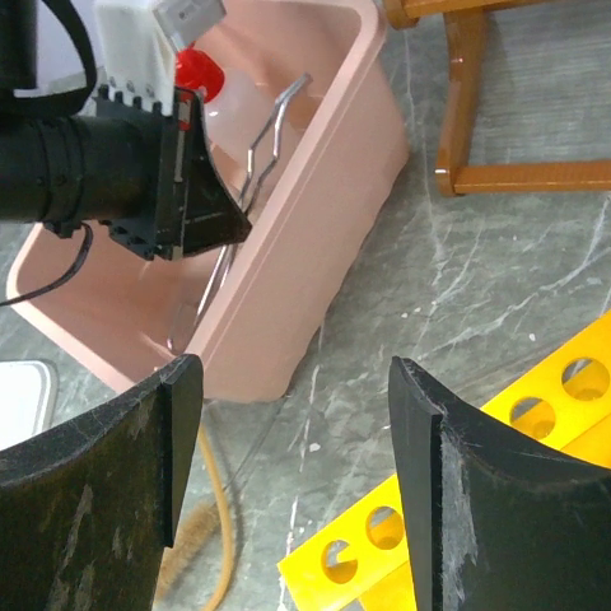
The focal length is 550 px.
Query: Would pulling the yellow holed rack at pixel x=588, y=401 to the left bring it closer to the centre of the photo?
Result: Yes.
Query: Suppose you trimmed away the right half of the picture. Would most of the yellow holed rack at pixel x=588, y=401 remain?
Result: No.
